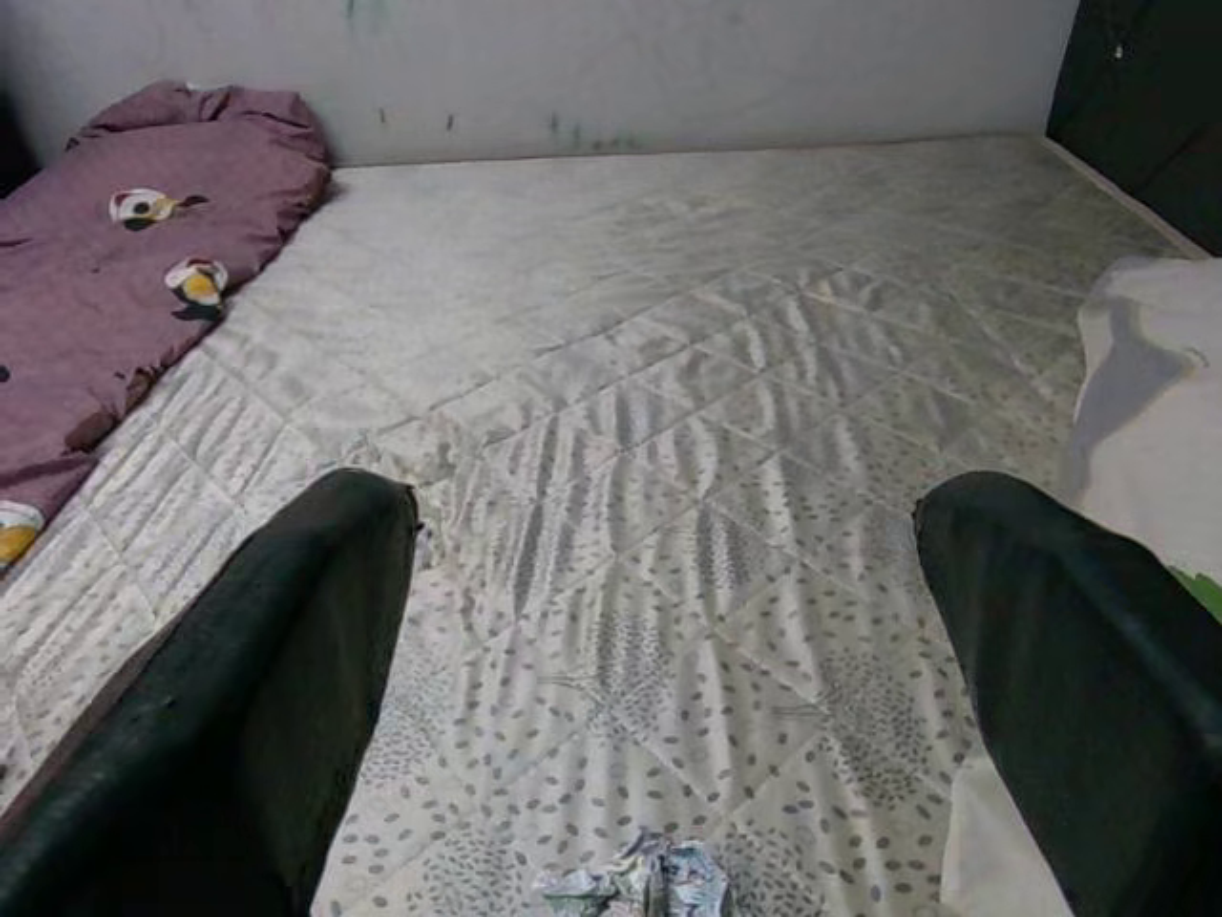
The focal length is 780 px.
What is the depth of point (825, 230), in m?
1.07
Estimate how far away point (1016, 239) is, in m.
1.01
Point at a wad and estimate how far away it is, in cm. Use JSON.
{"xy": [638, 883], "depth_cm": 39.9}
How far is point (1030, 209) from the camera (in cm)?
107.6
